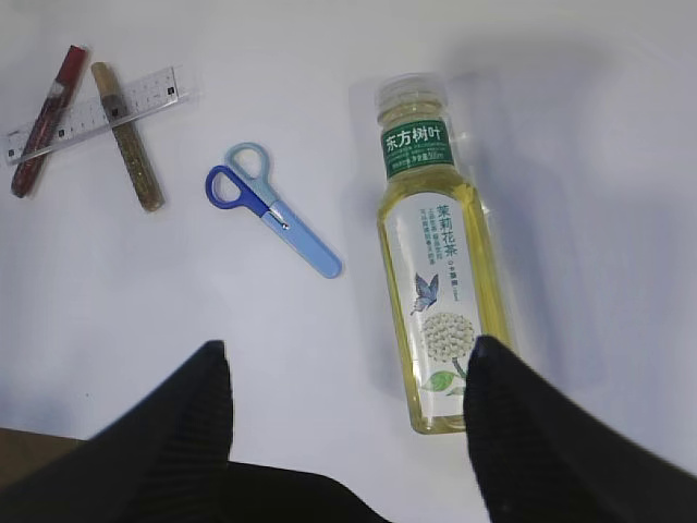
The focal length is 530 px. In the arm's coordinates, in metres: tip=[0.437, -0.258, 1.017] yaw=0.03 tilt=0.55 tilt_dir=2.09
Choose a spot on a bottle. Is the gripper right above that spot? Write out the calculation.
Bottle: pixel (447, 300)
Where the gripper would land: (428, 304)
Gap right in the image ≈ 0.010 m
Gap up in the image ≈ 0.002 m
Image right, in the arm's axes = (cos(yaw), sin(yaw)) = (cos(0.03), sin(0.03)) = (1.000, 0.030)
Image up, in the arm's axes = (-sin(yaw), cos(yaw)) = (-0.030, 1.000)
Move = gap right × image right + gap up × image up = 0.010 × (1.000, 0.030) + 0.002 × (-0.030, 1.000) = (0.010, 0.002) m
Goal = tip + move = (0.437, -0.258) + (0.010, 0.002) = (0.447, -0.256) m
Distance to move = √(0.010² + 0.002²) = 0.010 m
Lined up (within 0.02 m)? 0.010 < 0.02, so yes
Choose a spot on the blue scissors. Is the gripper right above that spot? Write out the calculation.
Blue scissors: pixel (257, 196)
Where the gripper would land: (428, 304)
Gap right in the image ≈ -0.127 m
Gap up in the image ≈ 0.071 m
Image right, in the arm's axes = (cos(yaw), sin(yaw)) = (cos(0.03), sin(0.03)) = (1.000, 0.030)
Image up, in the arm's axes = (-sin(yaw), cos(yaw)) = (-0.030, 1.000)
Move = gap right × image right + gap up × image up = -0.127 × (1.000, 0.030) + 0.071 × (-0.030, 1.000) = (-0.129, 0.067) m
Goal = tip + move = (0.437, -0.258) + (-0.129, 0.067) = (0.308, -0.191) m
Distance to move = √((-0.129)² + 0.067²) = 0.145 m
Lined up (within 0.02 m)? 0.145 ≥ 0.02, so no
